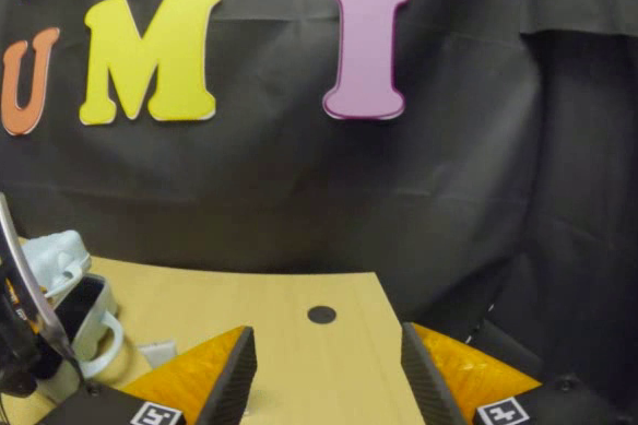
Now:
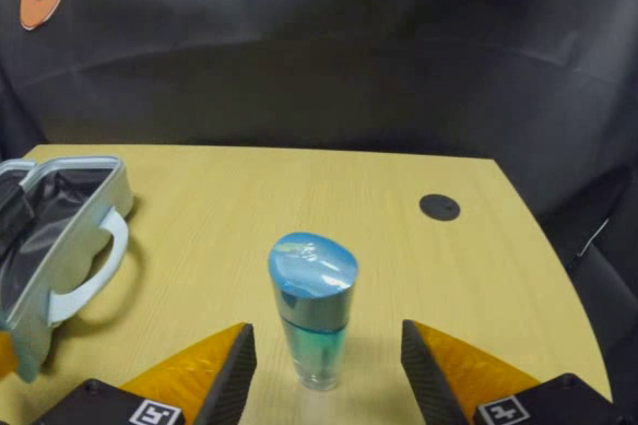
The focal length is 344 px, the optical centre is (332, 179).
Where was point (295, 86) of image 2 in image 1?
[222, 229]
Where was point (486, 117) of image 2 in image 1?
[366, 243]
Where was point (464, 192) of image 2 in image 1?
[341, 303]
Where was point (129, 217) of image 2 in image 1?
[117, 318]
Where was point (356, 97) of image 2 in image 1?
[266, 236]
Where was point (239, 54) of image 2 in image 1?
[181, 204]
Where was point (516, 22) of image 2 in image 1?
[384, 171]
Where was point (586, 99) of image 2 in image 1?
[452, 217]
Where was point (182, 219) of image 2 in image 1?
[151, 324]
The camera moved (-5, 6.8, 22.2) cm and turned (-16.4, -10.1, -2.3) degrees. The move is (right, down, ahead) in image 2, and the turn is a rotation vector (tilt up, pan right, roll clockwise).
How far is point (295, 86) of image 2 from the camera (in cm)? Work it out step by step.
Same point in image 1: (222, 229)
Lens distortion: too large to triangulate
Estimated depth ≈ 50.9 cm
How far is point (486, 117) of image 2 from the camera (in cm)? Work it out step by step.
Same point in image 1: (366, 243)
Lens distortion: too large to triangulate
Estimated depth ≈ 52.3 cm
